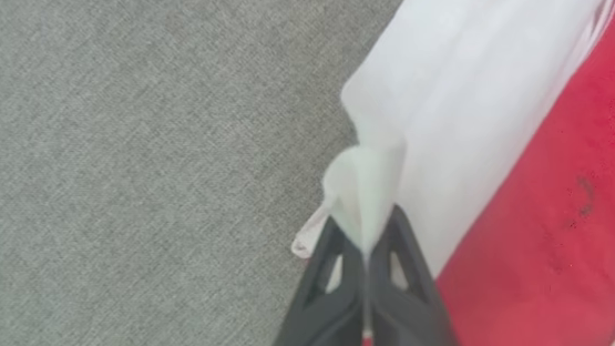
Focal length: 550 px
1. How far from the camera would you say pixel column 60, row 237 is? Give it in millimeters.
Roughly 233mm.
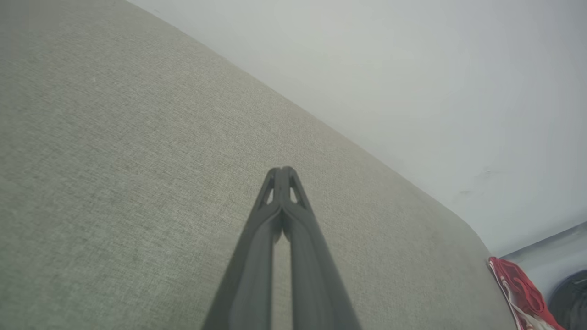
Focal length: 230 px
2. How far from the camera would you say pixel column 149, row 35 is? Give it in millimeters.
Roughly 322mm.
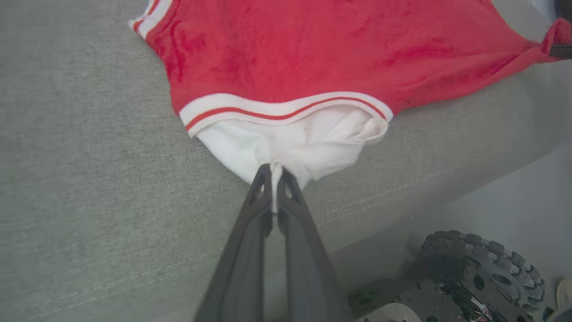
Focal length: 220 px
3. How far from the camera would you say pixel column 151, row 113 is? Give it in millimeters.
Roughly 147mm.
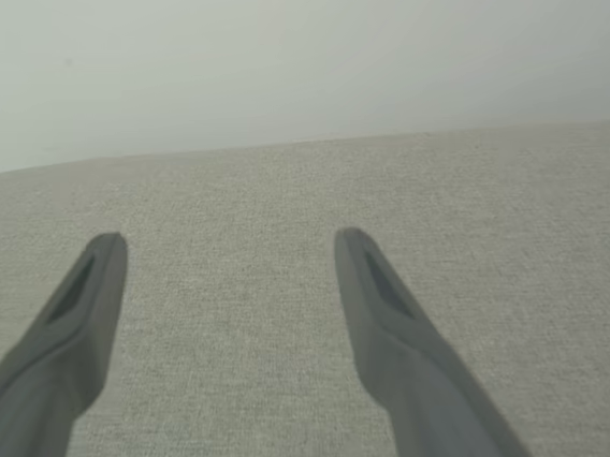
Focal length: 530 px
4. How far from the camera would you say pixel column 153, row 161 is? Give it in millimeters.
Roughly 447mm.
